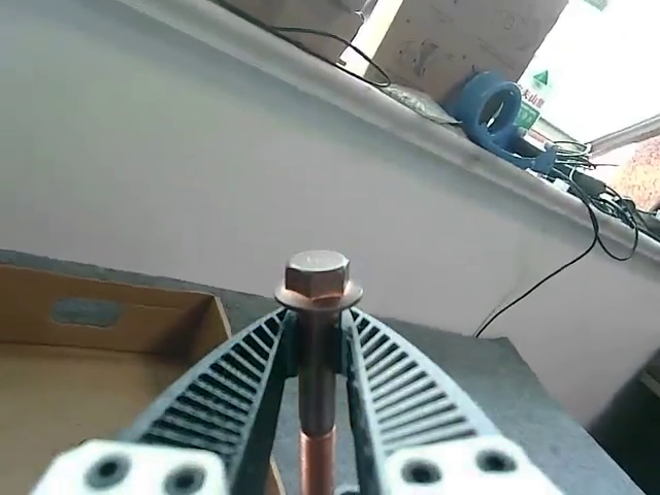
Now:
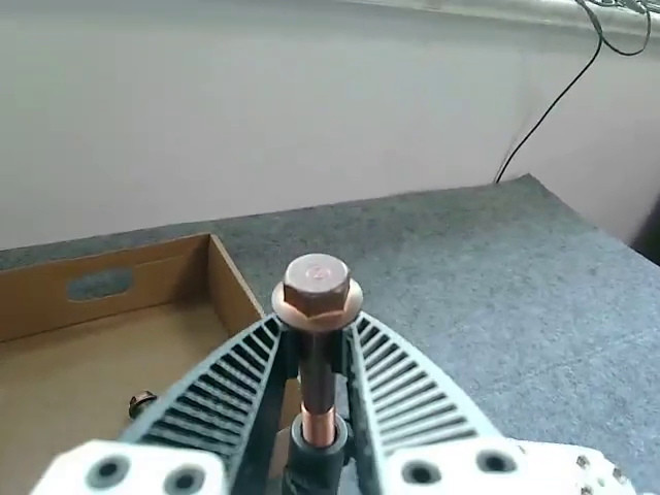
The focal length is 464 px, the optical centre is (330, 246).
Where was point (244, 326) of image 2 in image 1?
hidden
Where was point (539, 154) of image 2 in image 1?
[520, 322]
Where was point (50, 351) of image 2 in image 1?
[9, 364]
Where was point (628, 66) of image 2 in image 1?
[614, 270]
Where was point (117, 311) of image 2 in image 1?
[90, 345]
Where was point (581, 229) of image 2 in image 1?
[547, 405]
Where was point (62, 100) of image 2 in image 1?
[123, 133]
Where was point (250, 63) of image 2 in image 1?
[298, 158]
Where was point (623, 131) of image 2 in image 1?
[596, 325]
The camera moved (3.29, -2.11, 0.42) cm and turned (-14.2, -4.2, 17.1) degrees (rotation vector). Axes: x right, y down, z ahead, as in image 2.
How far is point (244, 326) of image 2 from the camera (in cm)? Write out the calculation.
Same point in image 1: hidden, so can't triangulate
Depth by eye ≈ 34.6 cm
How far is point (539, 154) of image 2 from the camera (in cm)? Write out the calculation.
Same point in image 1: (520, 322)
Lens distortion: small
Without the rotation = (520, 322) rotated by (14.2, 4.2, -17.1) degrees = (559, 142)
Disparity in x = 559 - 539 = 20 px
Pixels from centre = 559 - 330 = 229 px
Depth = (focal length × move right - pixels from centre × move ahead) / disparity = (464 × 3.29 - 229 × 0.42) / 20 = (1526.56 - 96.18) / 20 = 1430.38 / 20 = 71.5 cm
